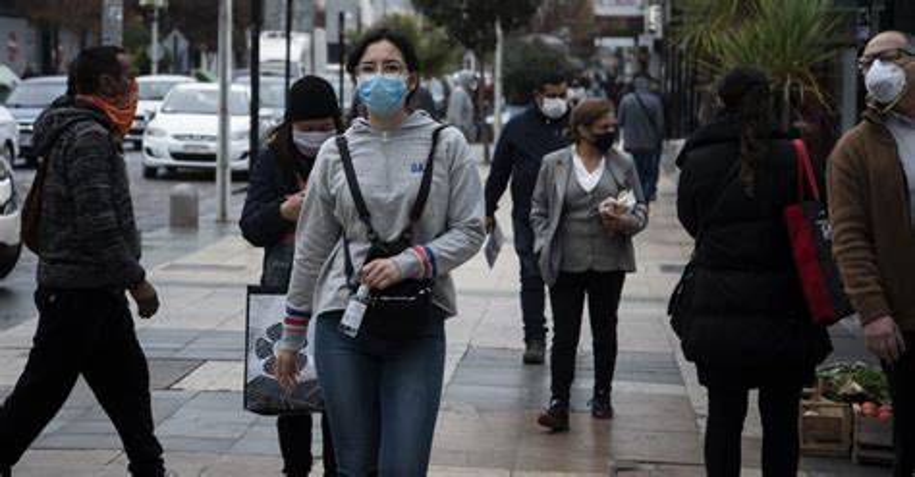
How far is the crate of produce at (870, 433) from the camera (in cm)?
740.6
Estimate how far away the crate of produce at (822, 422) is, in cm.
758.2
